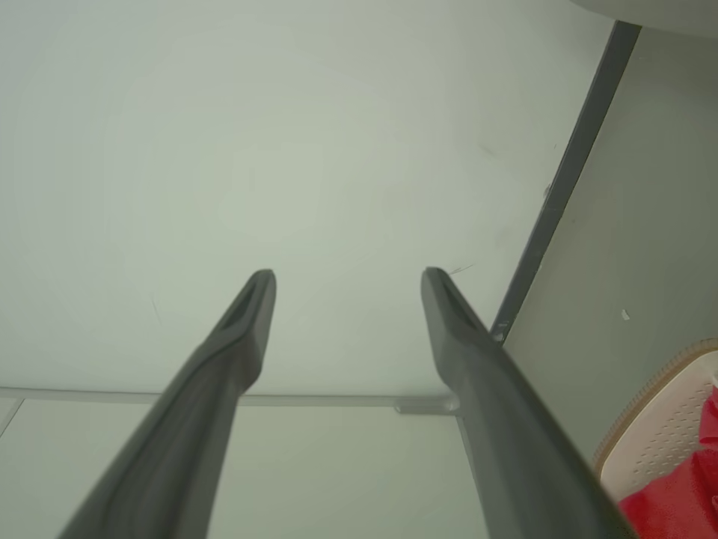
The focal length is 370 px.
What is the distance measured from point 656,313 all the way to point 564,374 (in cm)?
23.5

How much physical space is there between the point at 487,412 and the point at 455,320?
0.024m

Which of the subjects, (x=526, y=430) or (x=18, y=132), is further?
(x=18, y=132)

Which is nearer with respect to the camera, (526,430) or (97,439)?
(526,430)

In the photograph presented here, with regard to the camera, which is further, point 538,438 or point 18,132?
point 18,132

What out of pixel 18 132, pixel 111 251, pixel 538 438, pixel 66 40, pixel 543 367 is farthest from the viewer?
pixel 543 367

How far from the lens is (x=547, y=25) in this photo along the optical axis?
1.806 feet

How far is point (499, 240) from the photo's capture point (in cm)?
77.2

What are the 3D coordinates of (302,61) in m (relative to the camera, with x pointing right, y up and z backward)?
(-0.082, 0.302, -0.533)

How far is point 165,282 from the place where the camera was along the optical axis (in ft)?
2.450

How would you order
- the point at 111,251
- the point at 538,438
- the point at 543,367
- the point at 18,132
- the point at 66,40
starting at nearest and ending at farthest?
the point at 538,438
the point at 66,40
the point at 18,132
the point at 111,251
the point at 543,367

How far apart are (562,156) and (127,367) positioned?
1.056 meters

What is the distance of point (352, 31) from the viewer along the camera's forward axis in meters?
0.519

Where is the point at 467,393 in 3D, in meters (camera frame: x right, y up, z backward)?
(0.023, -0.026, -0.081)

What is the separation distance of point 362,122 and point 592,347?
545mm

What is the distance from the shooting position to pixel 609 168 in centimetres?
64.3

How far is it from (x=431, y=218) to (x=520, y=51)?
29.6 cm

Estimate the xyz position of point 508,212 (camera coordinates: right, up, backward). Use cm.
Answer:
(28.3, 10.8, -73.6)

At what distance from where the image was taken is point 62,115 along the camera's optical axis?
53.3 cm

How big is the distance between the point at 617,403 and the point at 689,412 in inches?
9.88

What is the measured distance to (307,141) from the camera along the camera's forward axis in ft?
1.986

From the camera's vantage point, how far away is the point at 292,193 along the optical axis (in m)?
0.658

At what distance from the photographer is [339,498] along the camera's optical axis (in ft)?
2.722
